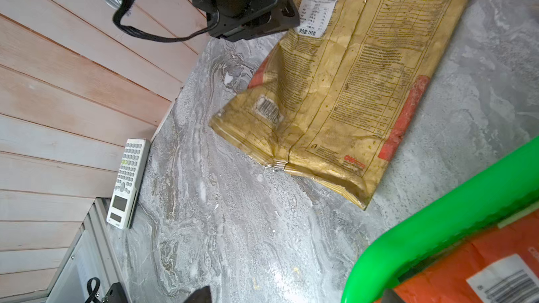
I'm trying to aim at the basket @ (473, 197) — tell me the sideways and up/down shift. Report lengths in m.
I'd say 0.091 m right and 0.026 m up.
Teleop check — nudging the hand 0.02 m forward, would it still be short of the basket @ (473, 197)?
yes
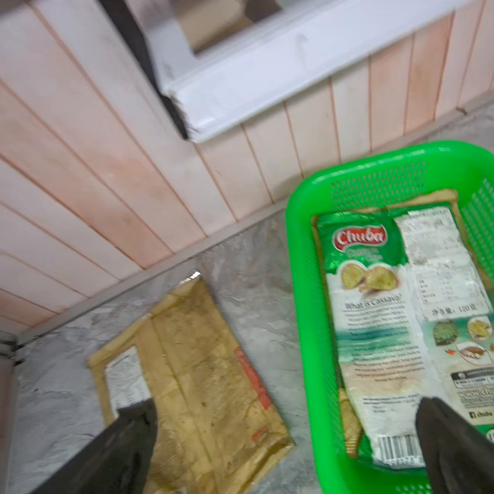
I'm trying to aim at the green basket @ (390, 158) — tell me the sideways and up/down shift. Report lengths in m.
I'd say 0.134 m right and 0.026 m up.
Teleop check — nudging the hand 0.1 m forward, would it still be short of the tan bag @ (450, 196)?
yes
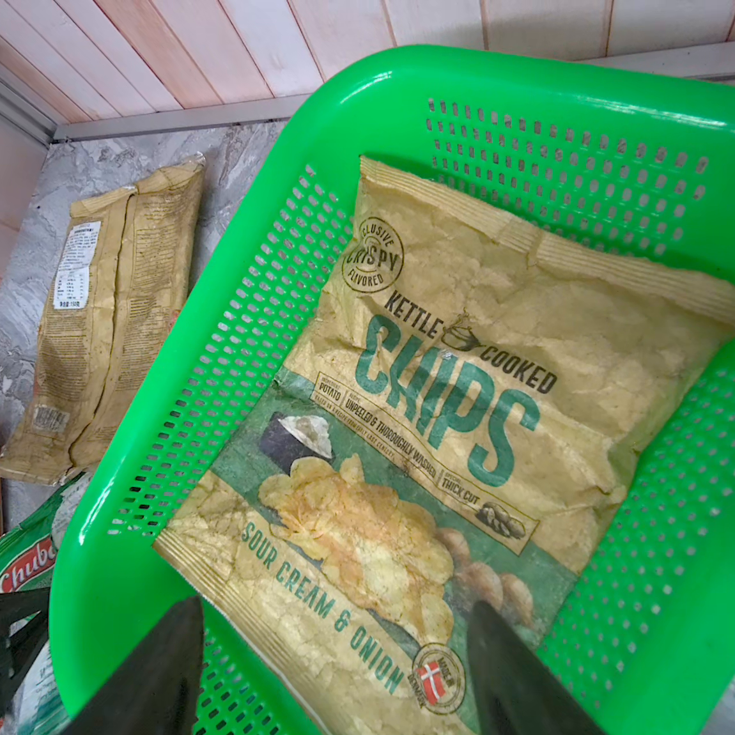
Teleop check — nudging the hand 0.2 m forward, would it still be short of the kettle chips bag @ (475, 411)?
no
